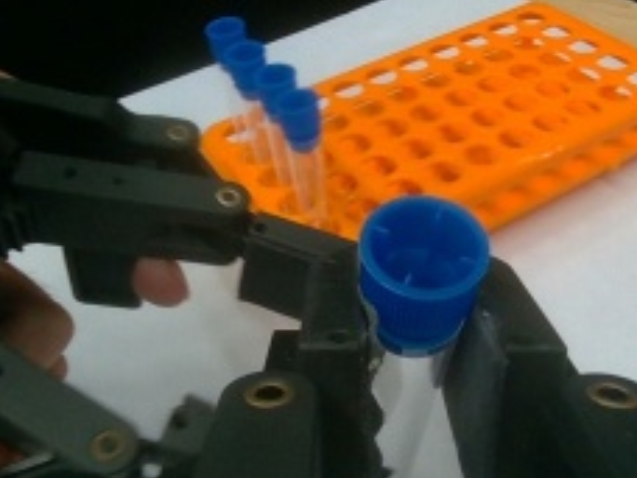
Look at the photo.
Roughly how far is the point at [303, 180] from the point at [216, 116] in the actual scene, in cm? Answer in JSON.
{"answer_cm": 20.7}
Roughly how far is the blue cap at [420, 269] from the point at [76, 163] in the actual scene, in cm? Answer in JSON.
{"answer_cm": 9.1}
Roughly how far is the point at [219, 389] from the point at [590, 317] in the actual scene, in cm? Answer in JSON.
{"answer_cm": 17.5}
